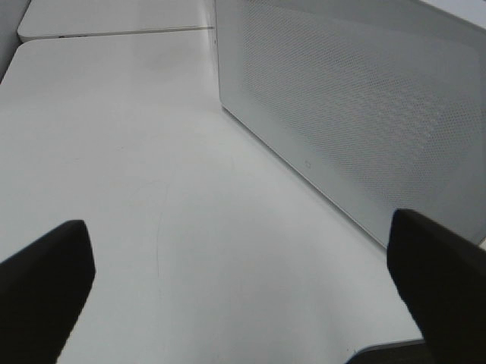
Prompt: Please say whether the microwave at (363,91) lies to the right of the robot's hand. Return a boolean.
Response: True

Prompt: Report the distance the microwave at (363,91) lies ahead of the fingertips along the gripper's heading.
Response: 21.0 centimeters.

